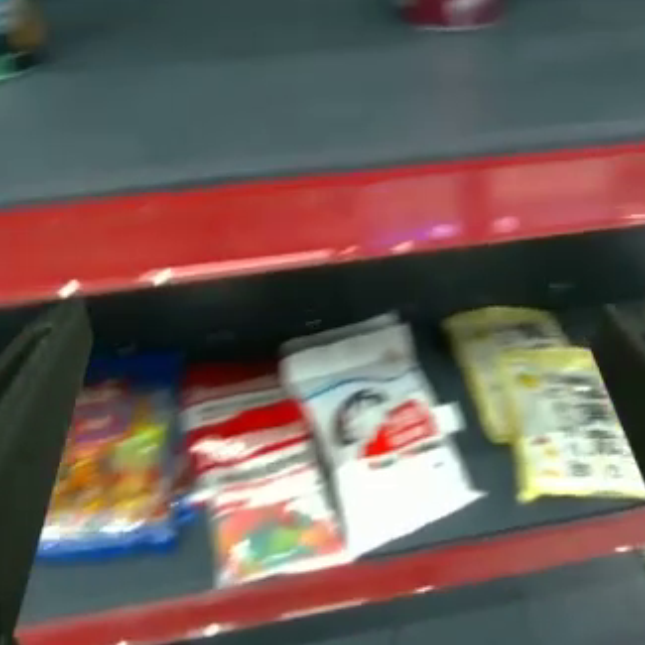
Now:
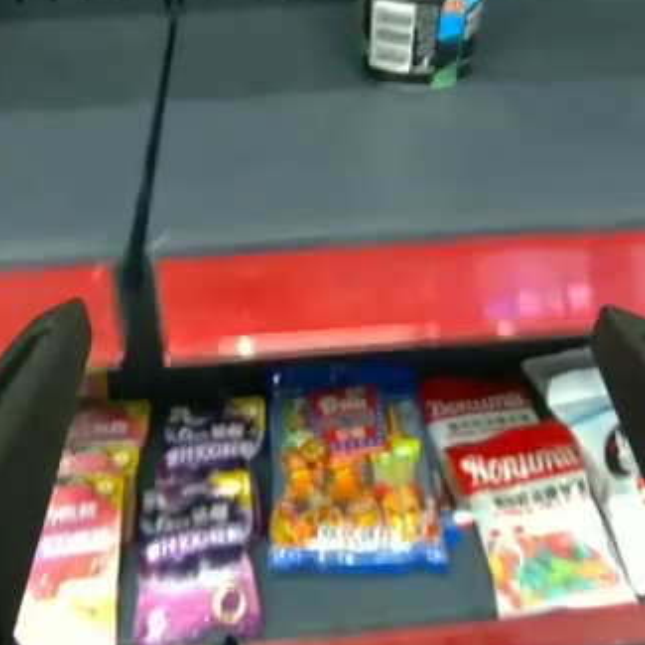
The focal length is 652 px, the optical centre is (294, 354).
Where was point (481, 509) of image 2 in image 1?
[211, 486]
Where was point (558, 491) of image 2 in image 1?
[285, 463]
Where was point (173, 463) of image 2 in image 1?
out of view
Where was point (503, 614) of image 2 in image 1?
[220, 586]
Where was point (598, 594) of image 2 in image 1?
[316, 559]
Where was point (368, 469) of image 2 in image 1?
[106, 457]
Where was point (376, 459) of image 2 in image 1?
[117, 447]
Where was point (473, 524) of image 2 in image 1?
[203, 502]
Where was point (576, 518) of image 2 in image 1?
[301, 488]
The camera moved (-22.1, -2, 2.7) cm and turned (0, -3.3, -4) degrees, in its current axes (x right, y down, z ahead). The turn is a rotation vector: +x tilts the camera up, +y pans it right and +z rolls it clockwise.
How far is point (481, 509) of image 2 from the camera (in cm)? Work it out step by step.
In image 1: (211, 486)
Lens distortion: small
Without the rotation = (211, 486) rotated by (0, 3.3, 4) degrees = (240, 480)
Parallax in x = 240 - 481 = -241 px
Pixels from centre = 240 - 294 = -54 px
Depth = (focal length * move right - pixels from centre * move ahead) / parallax = (652 * (-22.1) - (-54) * 2.7) / (-241) = (-14409.2 - (-145.8)) / (-241) = -14263.4 / (-241) = 59.2 cm
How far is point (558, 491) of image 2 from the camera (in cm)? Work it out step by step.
In image 1: (285, 463)
Lens distortion: small
Without the rotation = (285, 463) rotated by (0, 3.3, 4) degrees = (315, 463)
Parallax in x = 315 - 558 = -243 px
Pixels from centre = 315 - 294 = 21 px
Depth = (focal length * move right - pixels from centre * move ahead) / parallax = (652 * (-22.1) - 21 * 2.7) / (-243) = (-14409.2 - 56.7) / (-243) = -14465.9 / (-243) = 59.5 cm
